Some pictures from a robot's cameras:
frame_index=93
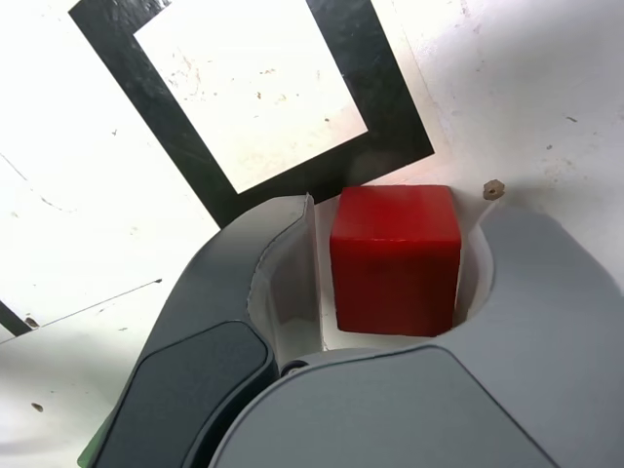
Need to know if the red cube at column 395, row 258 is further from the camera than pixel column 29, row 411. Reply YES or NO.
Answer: NO.
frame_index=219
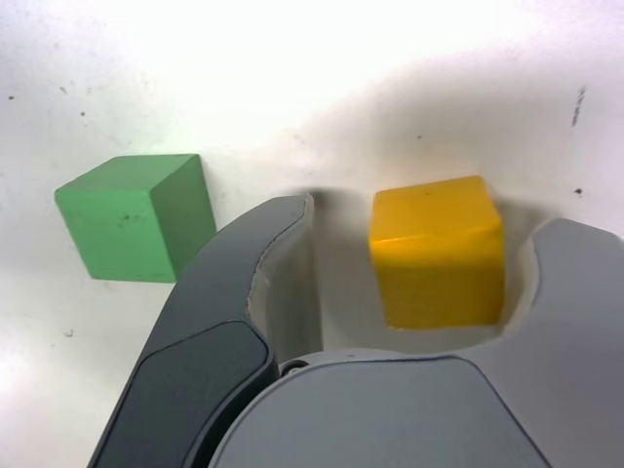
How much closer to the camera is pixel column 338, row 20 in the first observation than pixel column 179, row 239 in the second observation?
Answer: 2.5 cm.
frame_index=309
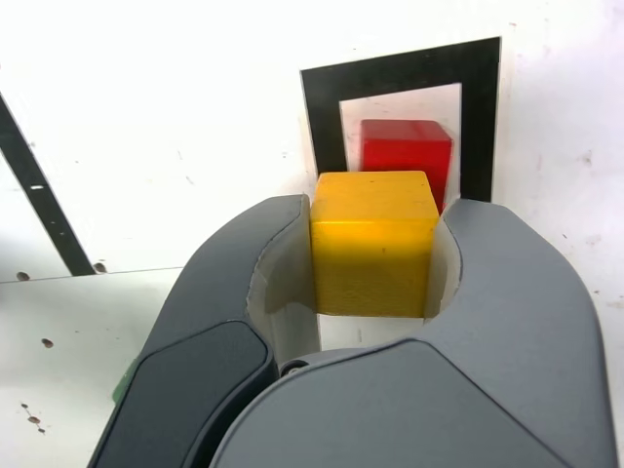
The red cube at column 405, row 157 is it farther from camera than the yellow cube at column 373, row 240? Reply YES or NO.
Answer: YES.
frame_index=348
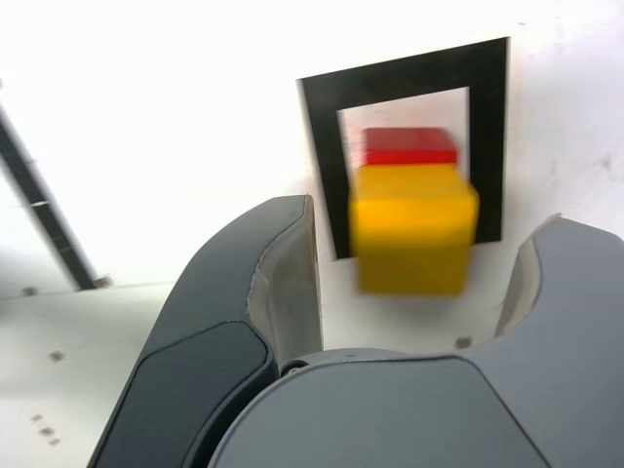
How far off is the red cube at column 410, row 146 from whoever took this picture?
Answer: 17.1 cm.
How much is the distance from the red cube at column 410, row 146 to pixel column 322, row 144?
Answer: 5.0 cm.
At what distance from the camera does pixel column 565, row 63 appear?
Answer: 17.2 cm.
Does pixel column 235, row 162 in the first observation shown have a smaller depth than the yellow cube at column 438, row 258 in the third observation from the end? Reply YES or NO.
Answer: NO.
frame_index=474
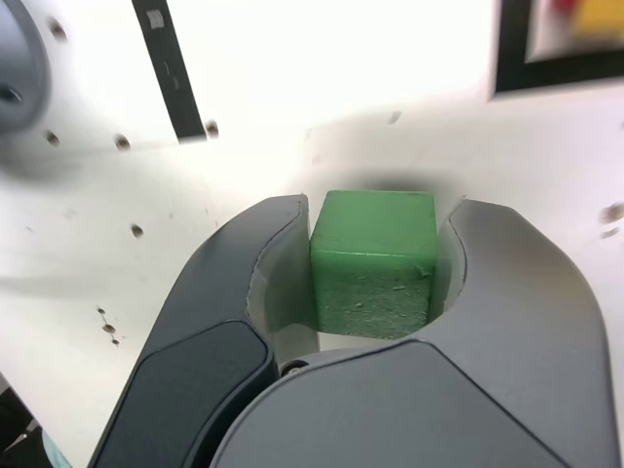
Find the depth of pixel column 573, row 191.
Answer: 22.6 cm.
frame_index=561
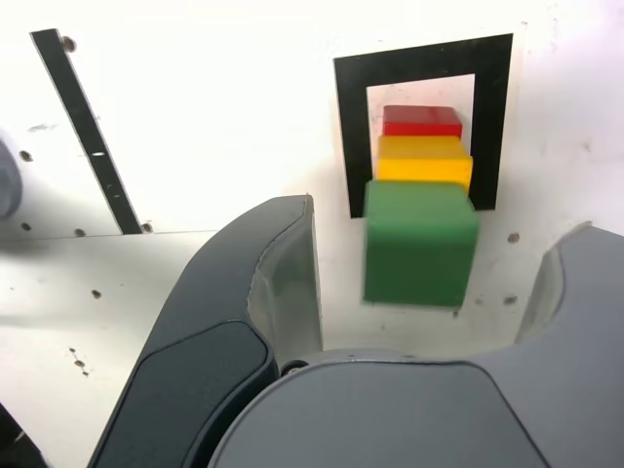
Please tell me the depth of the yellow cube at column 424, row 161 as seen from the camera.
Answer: 17.2 cm.
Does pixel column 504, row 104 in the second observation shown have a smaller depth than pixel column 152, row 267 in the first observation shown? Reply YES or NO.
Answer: YES.
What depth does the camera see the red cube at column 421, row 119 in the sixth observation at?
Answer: 20.7 cm.
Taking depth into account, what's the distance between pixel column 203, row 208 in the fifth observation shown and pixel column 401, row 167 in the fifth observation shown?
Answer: 13.7 cm.
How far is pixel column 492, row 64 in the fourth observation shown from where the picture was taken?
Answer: 17.5 cm.
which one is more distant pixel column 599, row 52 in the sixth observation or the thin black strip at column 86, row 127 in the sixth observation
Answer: The thin black strip at column 86, row 127 in the sixth observation.
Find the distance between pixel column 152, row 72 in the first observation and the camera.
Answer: 14.4 cm.
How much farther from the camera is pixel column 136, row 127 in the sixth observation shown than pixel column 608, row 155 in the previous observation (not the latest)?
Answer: 4.9 cm.
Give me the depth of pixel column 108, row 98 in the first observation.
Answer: 15.3 cm.
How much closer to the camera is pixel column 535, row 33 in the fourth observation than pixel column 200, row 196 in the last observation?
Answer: 11.6 cm.
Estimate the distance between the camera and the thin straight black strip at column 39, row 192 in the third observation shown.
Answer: 24.2 cm.
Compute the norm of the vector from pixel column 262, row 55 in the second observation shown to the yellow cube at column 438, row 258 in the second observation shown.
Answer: 9.4 cm.
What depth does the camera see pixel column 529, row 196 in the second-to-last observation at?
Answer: 23.2 cm.
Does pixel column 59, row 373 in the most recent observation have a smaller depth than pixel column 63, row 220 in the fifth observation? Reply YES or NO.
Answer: NO.
